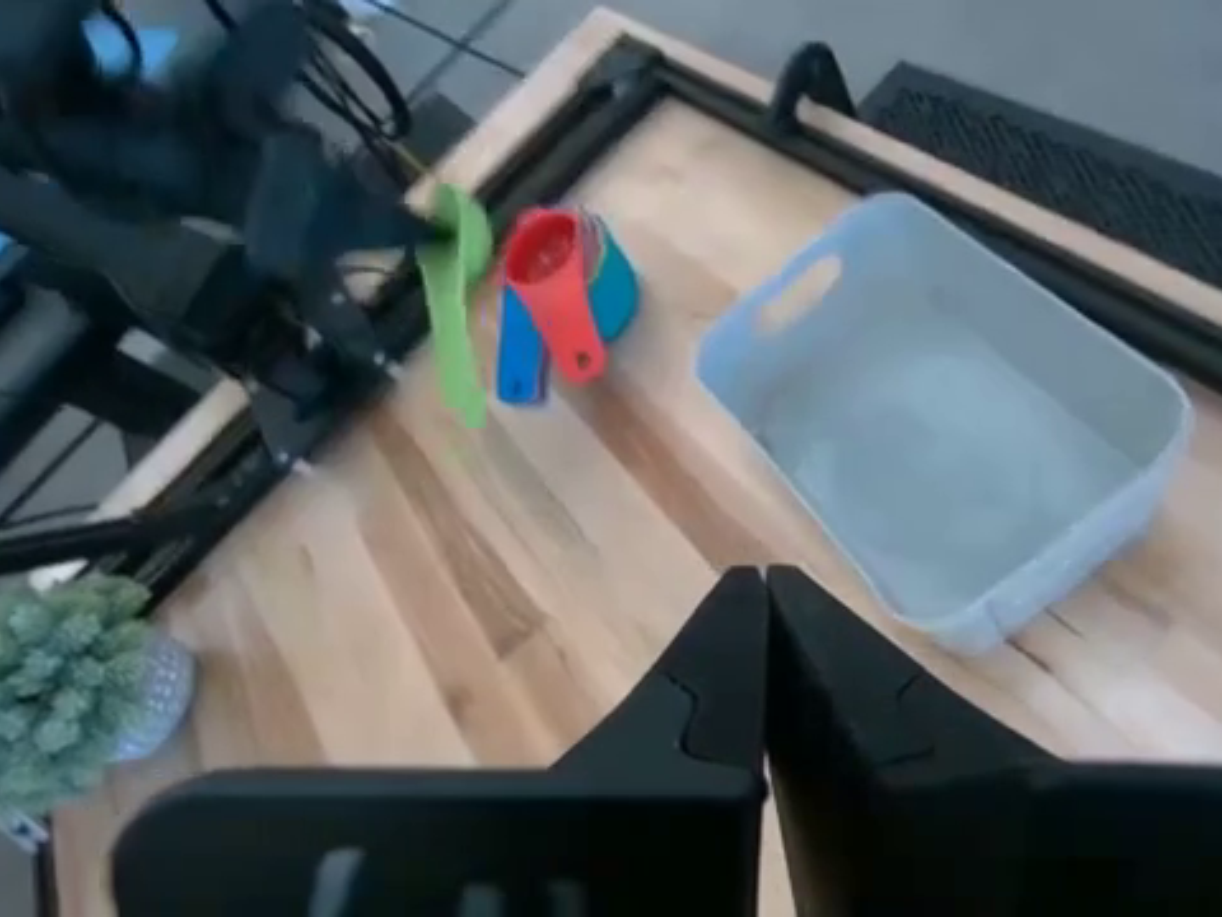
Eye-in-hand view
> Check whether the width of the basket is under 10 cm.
No
